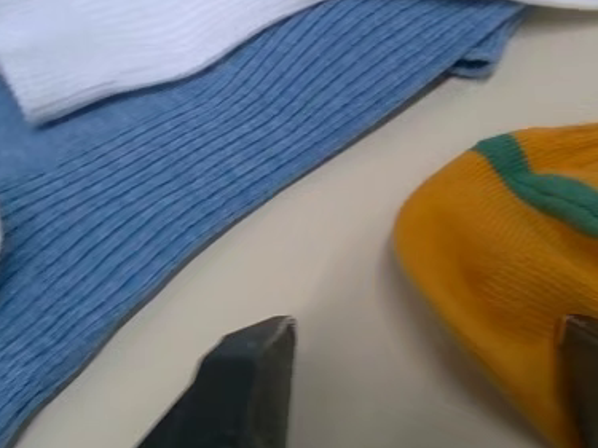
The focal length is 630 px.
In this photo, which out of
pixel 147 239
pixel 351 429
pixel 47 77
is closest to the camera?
pixel 351 429

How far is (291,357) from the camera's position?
9.6cm

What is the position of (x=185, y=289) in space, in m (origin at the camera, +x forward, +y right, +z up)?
(0.115, -0.020, -0.012)

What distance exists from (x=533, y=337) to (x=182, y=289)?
61 mm

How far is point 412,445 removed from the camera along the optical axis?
0.091 metres

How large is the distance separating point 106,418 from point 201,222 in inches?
1.53

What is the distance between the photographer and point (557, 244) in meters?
0.095

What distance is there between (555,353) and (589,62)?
0.090 meters

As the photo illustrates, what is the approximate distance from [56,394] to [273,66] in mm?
82

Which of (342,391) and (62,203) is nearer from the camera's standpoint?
(342,391)

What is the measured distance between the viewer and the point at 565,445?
87 mm

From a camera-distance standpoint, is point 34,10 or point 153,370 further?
point 34,10

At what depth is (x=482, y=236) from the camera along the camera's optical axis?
94 millimetres

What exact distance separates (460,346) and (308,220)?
40 mm

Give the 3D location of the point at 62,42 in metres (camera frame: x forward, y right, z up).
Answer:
(0.147, -0.051, 0.039)

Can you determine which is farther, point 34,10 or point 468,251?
point 34,10

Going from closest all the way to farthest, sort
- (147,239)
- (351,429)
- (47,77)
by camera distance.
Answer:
1. (351,429)
2. (147,239)
3. (47,77)

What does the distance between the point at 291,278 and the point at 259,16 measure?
0.067 metres

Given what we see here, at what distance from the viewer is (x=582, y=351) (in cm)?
8.2

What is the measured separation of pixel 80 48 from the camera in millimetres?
146

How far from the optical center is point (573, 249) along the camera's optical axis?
95 mm

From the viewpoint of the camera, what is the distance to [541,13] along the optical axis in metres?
0.167

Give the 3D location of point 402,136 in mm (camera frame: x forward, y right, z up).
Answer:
(138, 23, 19)
